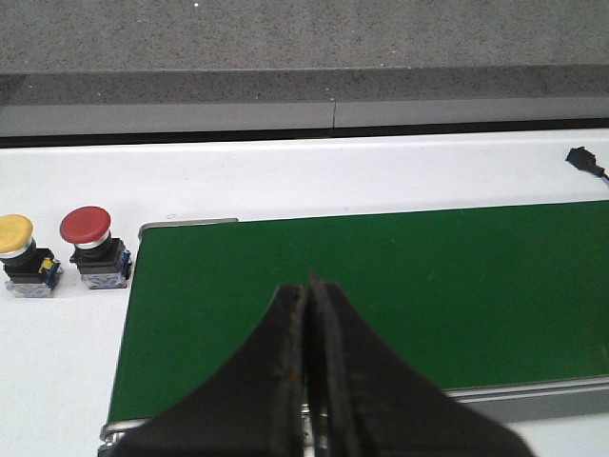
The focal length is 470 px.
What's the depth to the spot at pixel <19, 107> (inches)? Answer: I'd estimate 20.1 in.
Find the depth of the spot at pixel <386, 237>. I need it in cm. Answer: Roughly 37.7 cm.
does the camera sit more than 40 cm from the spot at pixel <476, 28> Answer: yes
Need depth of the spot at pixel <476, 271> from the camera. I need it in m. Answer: Maybe 0.356 m.
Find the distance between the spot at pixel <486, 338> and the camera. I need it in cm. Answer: Depth: 31.9 cm.
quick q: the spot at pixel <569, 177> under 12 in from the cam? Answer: no
